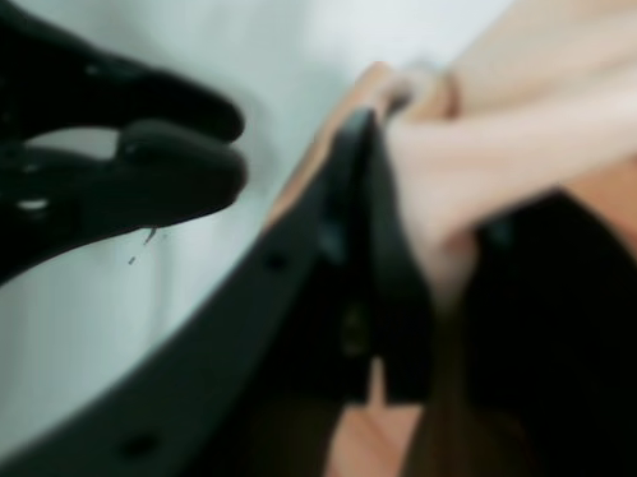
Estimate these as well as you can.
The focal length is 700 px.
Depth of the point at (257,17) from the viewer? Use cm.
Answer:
Approx. 43.1 cm
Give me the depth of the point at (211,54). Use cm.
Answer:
Approx. 44.3 cm
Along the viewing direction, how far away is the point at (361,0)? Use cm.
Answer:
Approx. 38.3 cm
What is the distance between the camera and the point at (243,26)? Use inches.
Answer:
Approx. 17.1 in
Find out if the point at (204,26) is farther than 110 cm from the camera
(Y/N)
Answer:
N
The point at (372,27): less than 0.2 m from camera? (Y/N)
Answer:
N
